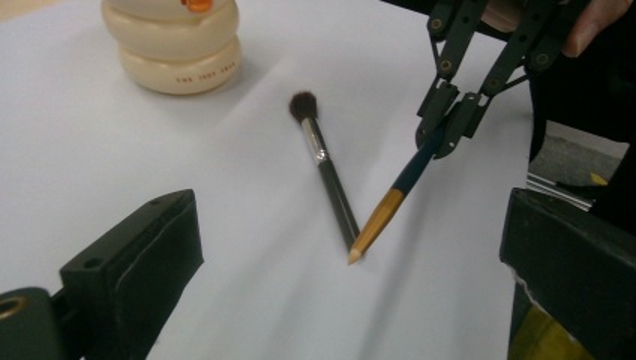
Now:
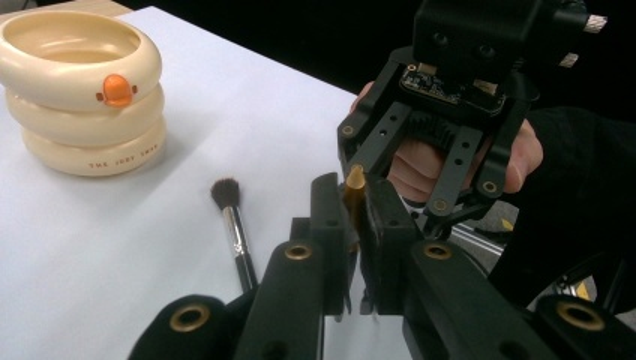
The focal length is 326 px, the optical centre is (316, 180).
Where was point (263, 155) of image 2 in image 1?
[337, 75]
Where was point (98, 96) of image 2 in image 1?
[182, 1]
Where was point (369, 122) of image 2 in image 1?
moved
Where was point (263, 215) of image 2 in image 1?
[341, 129]
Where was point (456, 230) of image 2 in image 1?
[539, 182]
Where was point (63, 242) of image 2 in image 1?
[161, 149]
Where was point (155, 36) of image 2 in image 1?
out of view
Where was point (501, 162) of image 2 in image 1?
moved
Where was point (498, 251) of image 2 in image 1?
[587, 207]
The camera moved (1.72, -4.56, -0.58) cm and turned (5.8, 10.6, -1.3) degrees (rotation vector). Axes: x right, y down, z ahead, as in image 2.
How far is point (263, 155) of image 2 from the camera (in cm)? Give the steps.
Same point in image 1: (337, 75)
Lens distortion: small
Corrected for the turn = (337, 75) rotated by (-5.8, -10.6, 1.3) degrees = (279, 110)
Disparity in y = 110 - 155 = -45 px
Pixels from centre = 110 - 180 = -70 px
Depth = (focal length * move down - pixels from centre * move ahead) / disparity = (326 * (-4.56) - (-70) * (-0.58)) / (-45) = (-1486.56 - 40.6) / (-45) = -1527.16 / (-45) = 33.9 cm
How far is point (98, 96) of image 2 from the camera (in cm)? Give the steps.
Same point in image 1: (182, 1)
Lens distortion: small
Corrected for the turn = (182, 1) rotated by (-5.8, -10.6, 1.3) degrees = (118, 23)
Disparity in y = 23 - 96 = -73 px
Pixels from centre = 23 - 180 = -157 px
Depth = (focal length * move down - pixels from centre * move ahead) / disparity = (326 * (-4.56) - (-157) * (-0.58)) / (-73) = (-1486.56 - 91.06) / (-73) = -1577.62 / (-73) = 21.6 cm
